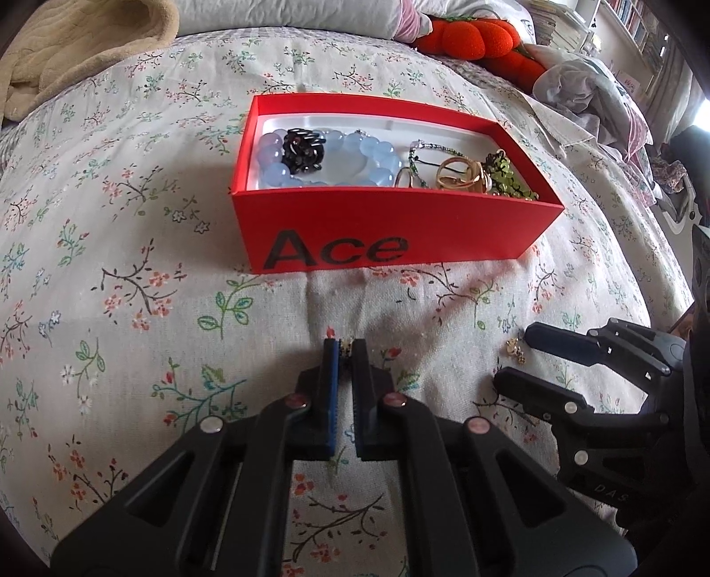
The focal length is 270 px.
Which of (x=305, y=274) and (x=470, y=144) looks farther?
(x=470, y=144)

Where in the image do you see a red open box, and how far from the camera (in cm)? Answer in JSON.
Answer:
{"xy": [391, 235], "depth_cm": 12.3}

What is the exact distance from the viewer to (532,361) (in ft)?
0.428

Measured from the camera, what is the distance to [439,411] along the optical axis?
107 mm

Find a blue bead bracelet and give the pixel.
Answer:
[337, 153]

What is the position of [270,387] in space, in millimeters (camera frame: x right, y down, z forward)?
(-31, 46, 108)

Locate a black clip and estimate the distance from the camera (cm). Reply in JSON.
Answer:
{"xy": [304, 147], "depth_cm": 11.8}

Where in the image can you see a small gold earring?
[345,345]

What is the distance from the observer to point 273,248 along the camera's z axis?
0.118m

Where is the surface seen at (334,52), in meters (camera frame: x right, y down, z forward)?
(-0.012, -0.323, 0.288)

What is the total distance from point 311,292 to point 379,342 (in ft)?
0.133

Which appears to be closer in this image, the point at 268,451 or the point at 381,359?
the point at 268,451

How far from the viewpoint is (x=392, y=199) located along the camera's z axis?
10.3 centimetres

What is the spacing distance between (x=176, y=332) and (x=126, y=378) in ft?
0.120

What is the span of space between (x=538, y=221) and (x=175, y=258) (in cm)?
20.6

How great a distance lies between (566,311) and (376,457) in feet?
0.612

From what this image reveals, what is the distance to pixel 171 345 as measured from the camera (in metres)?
0.106

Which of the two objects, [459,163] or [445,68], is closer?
[459,163]

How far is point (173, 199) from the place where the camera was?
0.144m

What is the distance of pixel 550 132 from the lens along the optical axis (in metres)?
0.347

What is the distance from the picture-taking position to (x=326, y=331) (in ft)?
0.409
